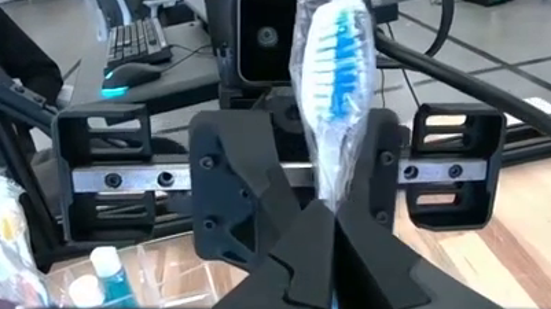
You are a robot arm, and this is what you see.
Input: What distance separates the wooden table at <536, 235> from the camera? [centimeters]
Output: 47.1 centimeters
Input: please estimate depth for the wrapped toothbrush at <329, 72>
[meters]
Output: 0.108 meters
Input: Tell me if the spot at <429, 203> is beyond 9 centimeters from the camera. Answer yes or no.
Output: Yes
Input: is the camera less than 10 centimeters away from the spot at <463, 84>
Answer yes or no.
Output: No
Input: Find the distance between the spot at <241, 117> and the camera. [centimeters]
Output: 16.7 centimeters
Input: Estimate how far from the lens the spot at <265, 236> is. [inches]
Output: 5.3 inches
